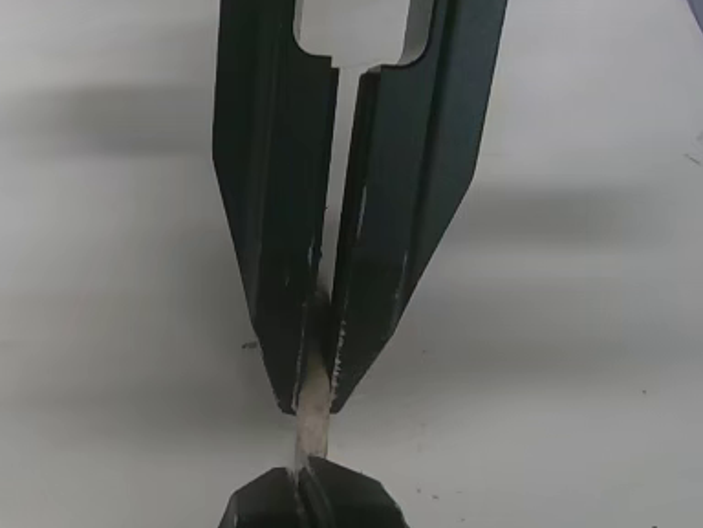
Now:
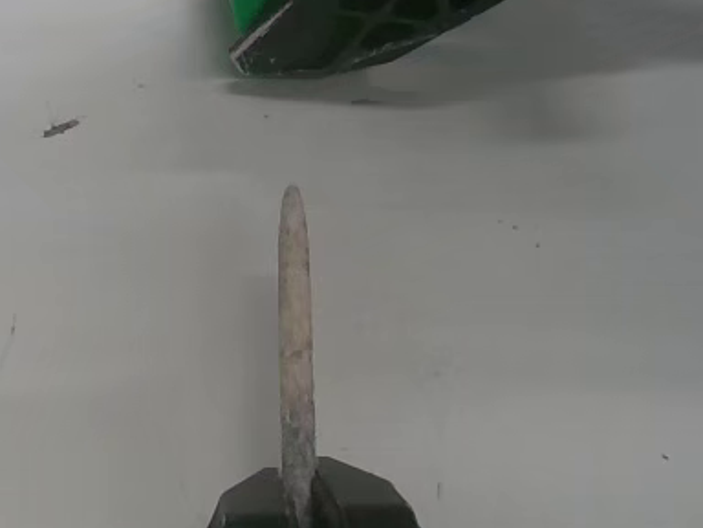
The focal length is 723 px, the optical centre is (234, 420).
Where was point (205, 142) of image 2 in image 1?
[85, 403]
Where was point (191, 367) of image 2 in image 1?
out of view
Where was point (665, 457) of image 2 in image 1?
out of view
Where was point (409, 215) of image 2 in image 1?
hidden
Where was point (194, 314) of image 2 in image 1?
out of view
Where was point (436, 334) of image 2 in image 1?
out of view
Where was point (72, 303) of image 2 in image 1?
out of view
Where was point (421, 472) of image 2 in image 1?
out of view
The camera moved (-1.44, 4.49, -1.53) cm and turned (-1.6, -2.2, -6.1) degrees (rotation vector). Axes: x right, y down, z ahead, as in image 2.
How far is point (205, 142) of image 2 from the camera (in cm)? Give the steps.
In image 1: (85, 403)
Lens distortion: small
With the camera's turn undone = (85, 403) rotated by (1.6, 2.2, 6.1) degrees = (117, 369)
Parallax in y = 369 − 142 = 227 px
Pixels from centre = 369 − 420 = -51 px
Depth = (focal length × move down − pixels from centre × move ahead) / parallax = (723 × 4.49 − (-51) × (-1.53)) / 227 = (3246.27 − 78.03) / 227 = 3168.24 / 227 = 14.0 cm
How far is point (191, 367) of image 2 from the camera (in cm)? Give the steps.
In image 1: out of view, so can't triangulate
Depth by eye ≈ 11.8 cm
